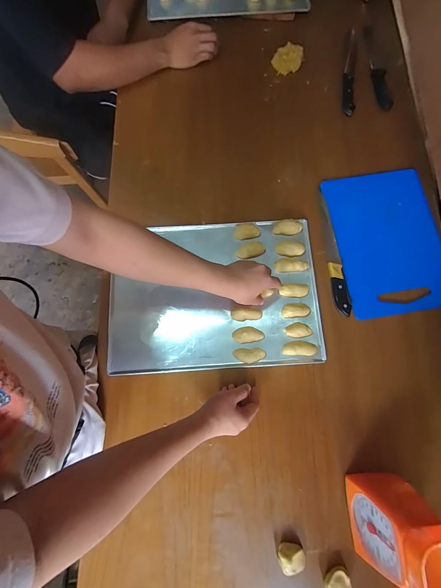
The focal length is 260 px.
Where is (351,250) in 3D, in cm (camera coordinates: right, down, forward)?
(30.6, -10.1, 60.8)

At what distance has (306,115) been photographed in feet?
2.174

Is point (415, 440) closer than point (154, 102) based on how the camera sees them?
Yes

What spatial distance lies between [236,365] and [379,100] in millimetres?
760

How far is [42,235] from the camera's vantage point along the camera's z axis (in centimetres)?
27.8

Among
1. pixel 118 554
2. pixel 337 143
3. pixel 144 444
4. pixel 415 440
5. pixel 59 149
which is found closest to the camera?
pixel 144 444

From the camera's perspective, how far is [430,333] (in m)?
0.552

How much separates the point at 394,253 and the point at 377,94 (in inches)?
16.80

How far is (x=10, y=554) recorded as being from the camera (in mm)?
205

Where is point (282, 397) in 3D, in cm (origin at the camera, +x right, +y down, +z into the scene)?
(12.9, 21.6, 54.2)

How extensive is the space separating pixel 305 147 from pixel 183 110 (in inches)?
12.96

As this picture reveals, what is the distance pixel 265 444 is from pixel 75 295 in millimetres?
1174

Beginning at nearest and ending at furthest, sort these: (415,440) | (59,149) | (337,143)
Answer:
(415,440) → (337,143) → (59,149)

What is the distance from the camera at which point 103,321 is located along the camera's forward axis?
564mm

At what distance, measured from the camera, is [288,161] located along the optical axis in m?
0.645

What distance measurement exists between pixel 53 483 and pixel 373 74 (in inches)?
41.19

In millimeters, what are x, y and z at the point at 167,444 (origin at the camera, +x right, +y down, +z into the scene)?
(-73, 208, 359)

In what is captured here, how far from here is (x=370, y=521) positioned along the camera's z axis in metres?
0.438

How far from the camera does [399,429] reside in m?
0.554

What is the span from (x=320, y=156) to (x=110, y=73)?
0.539 meters

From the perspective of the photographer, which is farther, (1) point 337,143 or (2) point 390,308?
(1) point 337,143

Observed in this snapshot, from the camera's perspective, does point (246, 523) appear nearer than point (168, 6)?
Yes

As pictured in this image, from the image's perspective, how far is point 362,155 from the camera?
0.673 metres
